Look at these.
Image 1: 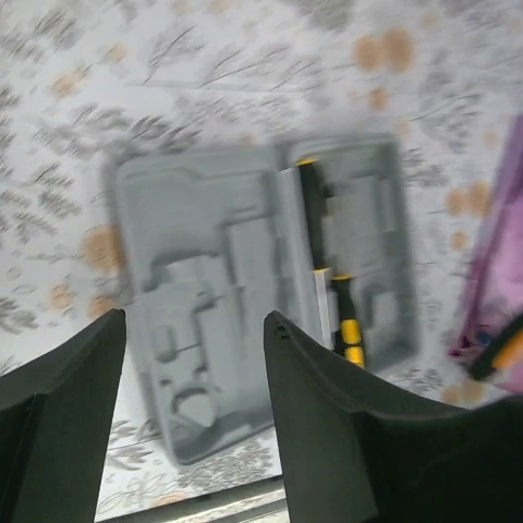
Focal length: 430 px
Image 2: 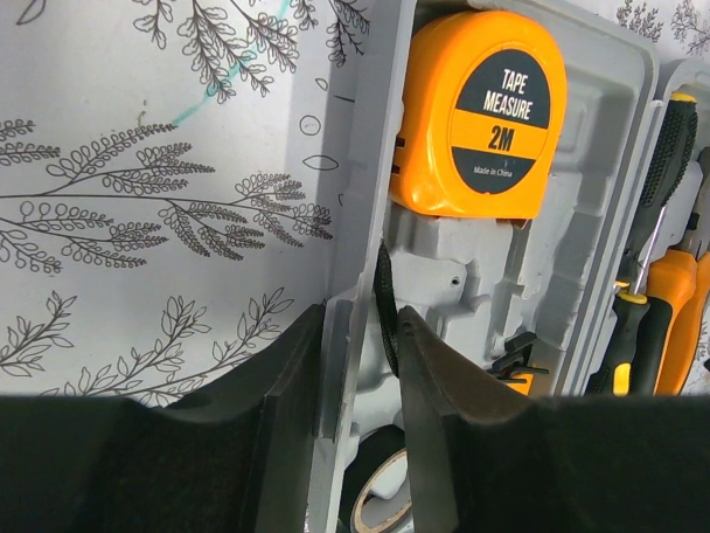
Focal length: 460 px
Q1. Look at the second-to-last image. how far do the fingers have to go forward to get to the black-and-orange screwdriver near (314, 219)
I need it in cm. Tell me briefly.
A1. 14.4 centimeters along the approach axis.

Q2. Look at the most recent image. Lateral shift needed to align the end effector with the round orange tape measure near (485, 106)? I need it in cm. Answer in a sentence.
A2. That's 3.5 centimeters right.

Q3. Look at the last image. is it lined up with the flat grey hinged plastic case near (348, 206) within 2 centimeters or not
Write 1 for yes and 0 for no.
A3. 0

